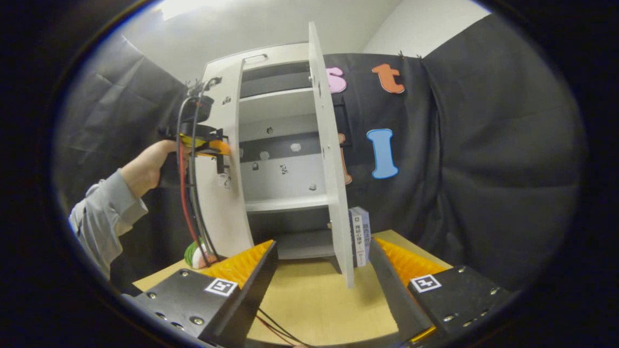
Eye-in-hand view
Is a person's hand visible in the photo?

Yes, a hand is visible on the left side.

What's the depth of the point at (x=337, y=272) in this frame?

55.9 cm

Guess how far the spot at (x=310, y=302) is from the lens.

39.7 cm

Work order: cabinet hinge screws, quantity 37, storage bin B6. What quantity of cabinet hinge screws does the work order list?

37 screws

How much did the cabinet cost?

The photo can't show what the cabinet cost, so I can't tell.

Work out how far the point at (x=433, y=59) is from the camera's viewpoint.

69.4 cm

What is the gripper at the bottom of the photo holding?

The gripper is not holding anything; its jaws are open.

